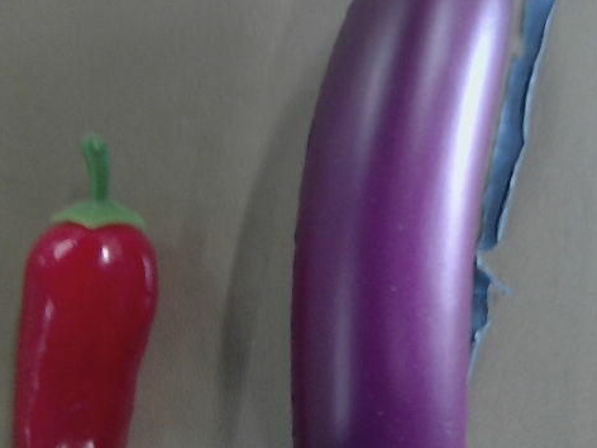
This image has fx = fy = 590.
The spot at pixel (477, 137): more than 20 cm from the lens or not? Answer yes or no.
No

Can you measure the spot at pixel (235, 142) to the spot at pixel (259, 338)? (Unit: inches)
2.3 in

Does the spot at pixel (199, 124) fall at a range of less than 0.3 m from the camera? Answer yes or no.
Yes

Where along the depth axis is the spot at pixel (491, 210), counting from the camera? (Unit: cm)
17.3 cm

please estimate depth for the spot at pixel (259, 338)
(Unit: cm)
17.5 cm

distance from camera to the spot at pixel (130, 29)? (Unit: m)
0.177 m

